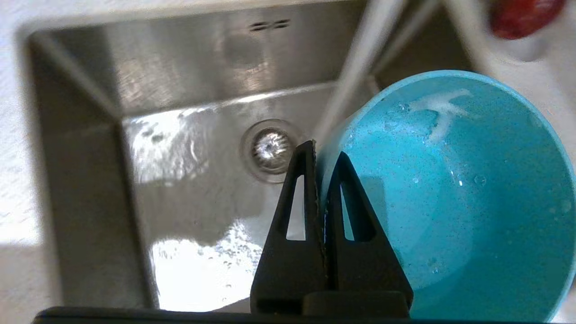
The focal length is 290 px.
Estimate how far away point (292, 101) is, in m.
0.545
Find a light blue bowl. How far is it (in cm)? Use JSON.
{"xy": [462, 167], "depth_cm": 17.3}
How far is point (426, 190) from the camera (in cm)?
17.3
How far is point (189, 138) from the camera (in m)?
0.497
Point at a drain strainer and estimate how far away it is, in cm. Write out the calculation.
Location: (271, 138)
Opposite edges: (254, 175), (280, 120)
Apparent span = sqrt((280 - 254)^2 + (175 - 120)^2) = 61 px
Physical span ≈ 11.2 cm
Depth = focal length * physical span / apparent span = 290 * 11.2 / 61 = 53.2 cm
